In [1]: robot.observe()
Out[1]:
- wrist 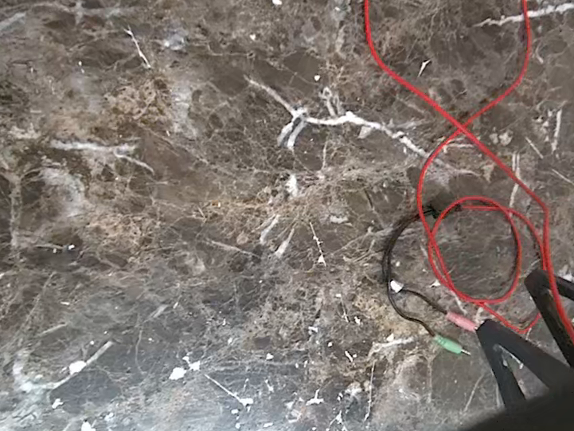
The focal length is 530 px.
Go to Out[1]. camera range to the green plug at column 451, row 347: 46.6 cm
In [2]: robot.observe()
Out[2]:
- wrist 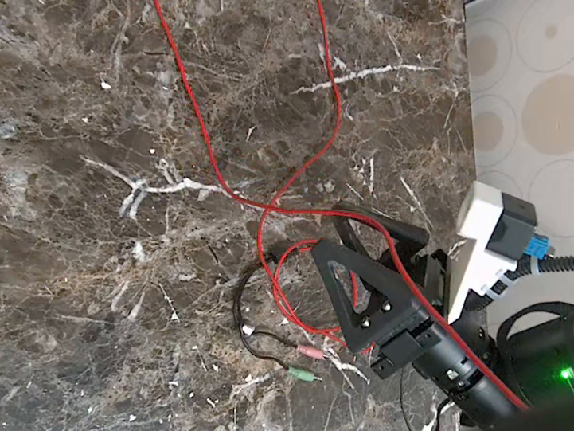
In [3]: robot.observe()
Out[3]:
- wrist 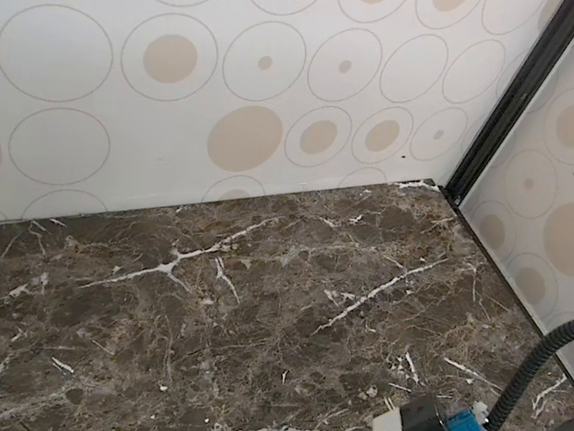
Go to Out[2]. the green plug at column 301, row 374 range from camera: 52.2 cm
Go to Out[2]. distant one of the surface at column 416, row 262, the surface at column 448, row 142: the surface at column 448, row 142
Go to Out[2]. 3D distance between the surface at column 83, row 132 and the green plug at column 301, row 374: 28.4 cm
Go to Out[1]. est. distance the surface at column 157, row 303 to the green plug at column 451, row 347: 26.2 cm
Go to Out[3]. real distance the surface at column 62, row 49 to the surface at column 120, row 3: 7.2 cm
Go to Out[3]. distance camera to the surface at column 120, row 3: 53.2 cm
